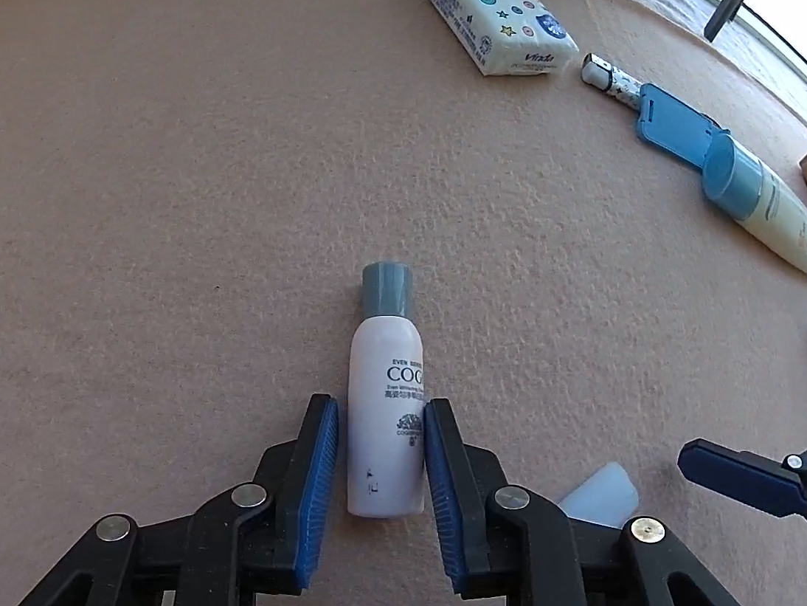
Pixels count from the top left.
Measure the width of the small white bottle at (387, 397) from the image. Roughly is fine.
20 mm.
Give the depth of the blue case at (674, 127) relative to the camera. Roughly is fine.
208 mm.
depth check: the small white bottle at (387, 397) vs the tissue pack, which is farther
The tissue pack.
